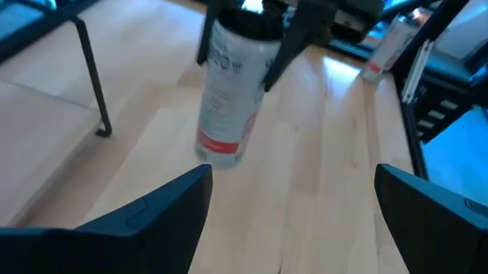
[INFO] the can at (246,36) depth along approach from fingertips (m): 0.120
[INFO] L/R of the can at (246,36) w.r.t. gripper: left
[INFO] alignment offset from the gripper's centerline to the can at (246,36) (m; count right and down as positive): [-0.026, -0.052]
